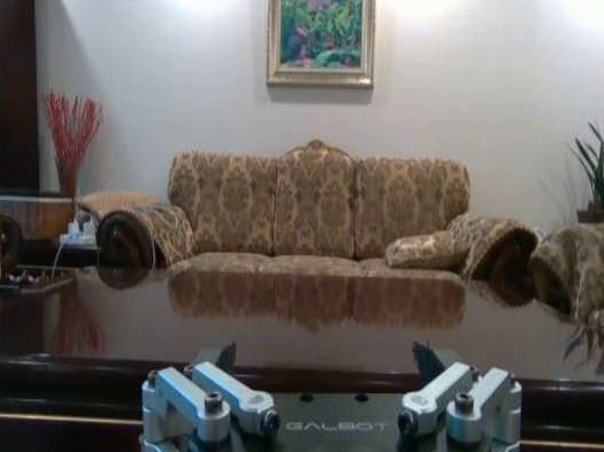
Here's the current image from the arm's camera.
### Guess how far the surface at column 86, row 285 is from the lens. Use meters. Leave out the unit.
1.26

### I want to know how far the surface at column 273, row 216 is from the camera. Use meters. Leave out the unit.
2.55

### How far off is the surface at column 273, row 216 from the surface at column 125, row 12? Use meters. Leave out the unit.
1.71

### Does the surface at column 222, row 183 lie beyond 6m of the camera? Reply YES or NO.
NO

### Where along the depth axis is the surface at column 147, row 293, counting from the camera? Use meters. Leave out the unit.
1.21

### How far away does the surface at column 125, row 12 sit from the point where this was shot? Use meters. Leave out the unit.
2.91

